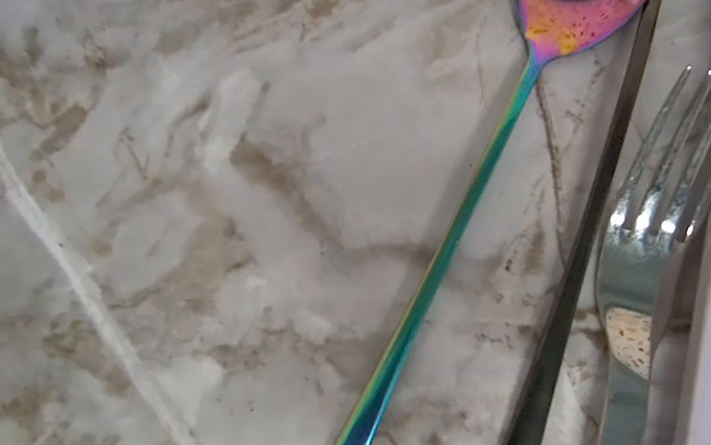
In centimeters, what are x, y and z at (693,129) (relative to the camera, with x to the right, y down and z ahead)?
(9.7, -2.4, 15.5)

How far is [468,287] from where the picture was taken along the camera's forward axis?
0.506 feet

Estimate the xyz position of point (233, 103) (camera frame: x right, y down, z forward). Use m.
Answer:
(-0.036, -0.032, 0.167)

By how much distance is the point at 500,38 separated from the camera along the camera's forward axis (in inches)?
6.47

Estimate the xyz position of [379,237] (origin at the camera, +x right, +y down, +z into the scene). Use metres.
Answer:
(0.007, 0.005, 0.158)

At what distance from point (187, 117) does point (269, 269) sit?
49mm

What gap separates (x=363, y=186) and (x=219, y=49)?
0.188 ft

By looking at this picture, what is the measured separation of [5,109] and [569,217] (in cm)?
16.8

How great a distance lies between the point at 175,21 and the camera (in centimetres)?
17.1

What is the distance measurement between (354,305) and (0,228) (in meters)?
0.105

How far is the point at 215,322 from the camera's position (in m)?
0.157

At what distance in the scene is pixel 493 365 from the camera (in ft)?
0.494

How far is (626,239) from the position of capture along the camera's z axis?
0.153m

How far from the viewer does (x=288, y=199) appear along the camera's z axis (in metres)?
0.161

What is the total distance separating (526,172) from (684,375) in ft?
0.221

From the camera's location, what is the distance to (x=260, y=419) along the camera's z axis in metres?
0.153

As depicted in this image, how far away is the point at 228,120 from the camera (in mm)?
166

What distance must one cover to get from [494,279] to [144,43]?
4.78 inches
